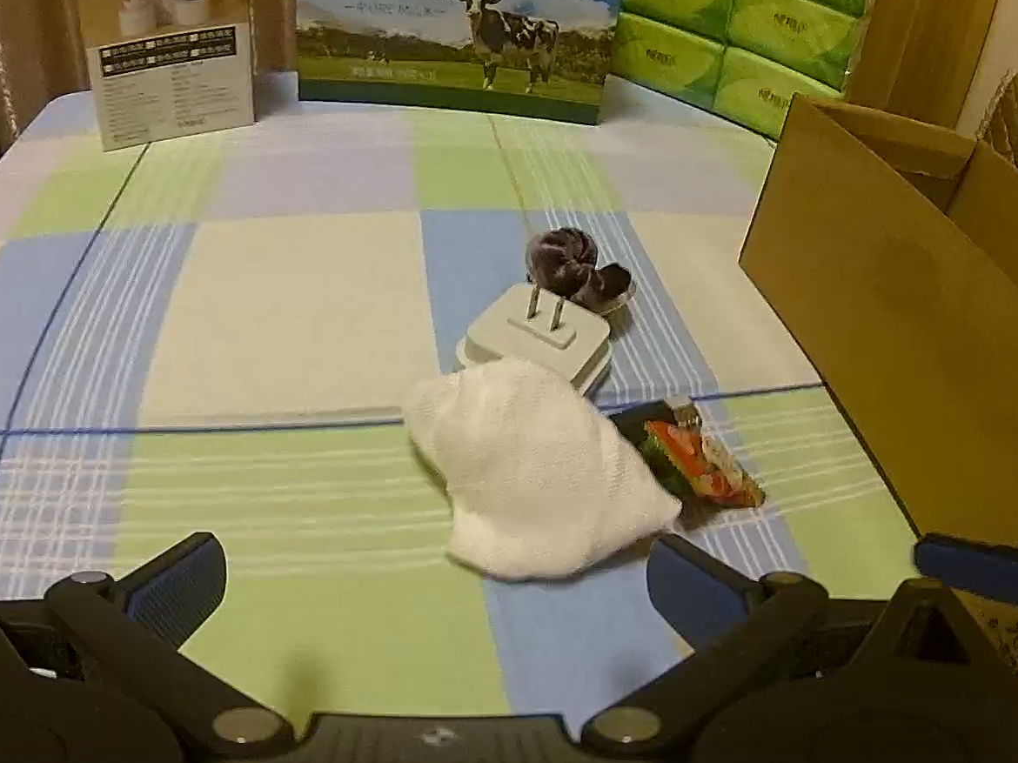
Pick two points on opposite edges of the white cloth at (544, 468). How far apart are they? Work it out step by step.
Real size ≈ 8.3 cm
Edge pixels: (508, 359), (578, 571)
Apparent size = √((578 - 508)² + (571 - 359)²) = 223 px
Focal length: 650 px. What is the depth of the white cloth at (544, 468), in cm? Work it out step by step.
Distance from the camera = focal length · real size / apparent size = 650 · 8.3 / 223 = 24.2 cm
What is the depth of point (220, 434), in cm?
27.6
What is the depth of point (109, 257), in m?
0.358
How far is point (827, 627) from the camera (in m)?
0.079
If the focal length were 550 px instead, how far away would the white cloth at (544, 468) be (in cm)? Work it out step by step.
Distance from the camera = focal length · real size / apparent size = 550 · 8.3 / 223 = 20.5 cm
